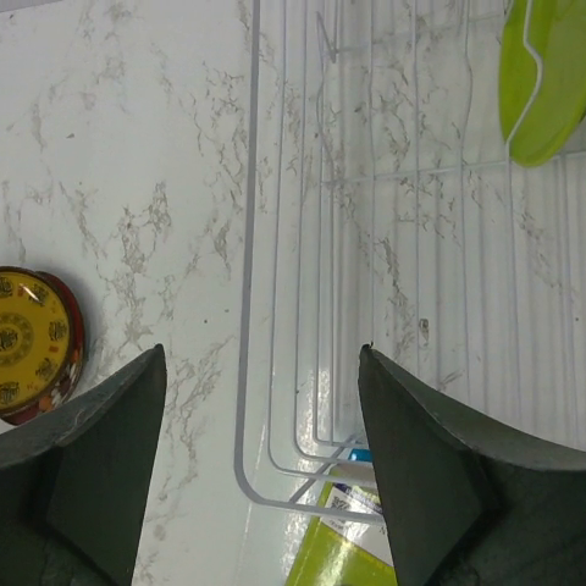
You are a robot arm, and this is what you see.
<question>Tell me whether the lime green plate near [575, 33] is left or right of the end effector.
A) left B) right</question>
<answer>B) right</answer>
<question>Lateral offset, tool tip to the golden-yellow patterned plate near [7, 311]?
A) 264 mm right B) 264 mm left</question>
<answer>B) 264 mm left</answer>
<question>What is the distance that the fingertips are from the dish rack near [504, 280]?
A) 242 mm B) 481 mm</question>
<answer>A) 242 mm</answer>
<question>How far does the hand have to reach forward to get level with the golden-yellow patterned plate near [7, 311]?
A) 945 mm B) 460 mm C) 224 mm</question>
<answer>C) 224 mm</answer>
